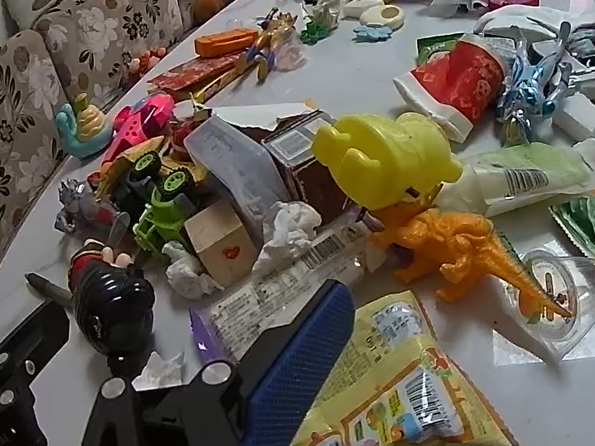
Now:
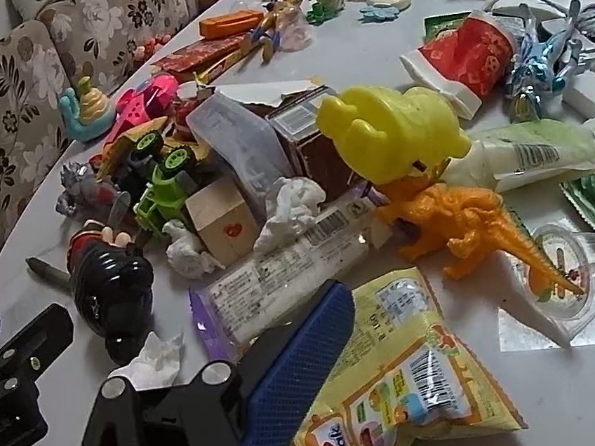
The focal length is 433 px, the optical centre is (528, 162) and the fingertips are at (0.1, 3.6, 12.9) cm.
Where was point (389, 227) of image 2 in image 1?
[383, 251]
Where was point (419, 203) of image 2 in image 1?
[412, 228]
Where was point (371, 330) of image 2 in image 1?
[368, 351]
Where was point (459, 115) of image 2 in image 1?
[451, 139]
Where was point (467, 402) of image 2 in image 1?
[460, 421]
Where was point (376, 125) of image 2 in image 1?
[370, 154]
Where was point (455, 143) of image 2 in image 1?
[446, 169]
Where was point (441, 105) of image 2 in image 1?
[433, 132]
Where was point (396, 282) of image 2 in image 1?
[390, 306]
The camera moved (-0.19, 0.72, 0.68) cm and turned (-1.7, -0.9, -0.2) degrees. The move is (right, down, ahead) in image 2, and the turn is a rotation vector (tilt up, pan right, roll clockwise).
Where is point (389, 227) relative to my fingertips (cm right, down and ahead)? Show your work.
In image 1: (383, 251)
Lens distortion: too large to triangulate
Depth ≈ 22.3 cm
Right of the camera ≈ -7.5 cm
Down from the camera ≈ 3.5 cm
From the fingertips = (right, down, depth) − fingertips = (-7.5, 3.5, 22.3) − (0.1, 3.6, 12.9) = (-7.6, -0.1, 9.4) cm
Would closing now pinch that exact spot? no
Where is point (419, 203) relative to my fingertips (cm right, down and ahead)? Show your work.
In image 1: (412, 228)
Lens distortion: too large to triangulate
Depth ≈ 21.3 cm
Right of the camera ≈ -5.5 cm
Down from the camera ≈ 2.1 cm
From the fingertips = (right, down, depth) − fingertips = (-5.5, 2.1, 21.3) − (0.1, 3.6, 12.9) = (-5.6, -1.5, 8.4) cm
Would closing now pinch that exact spot? no
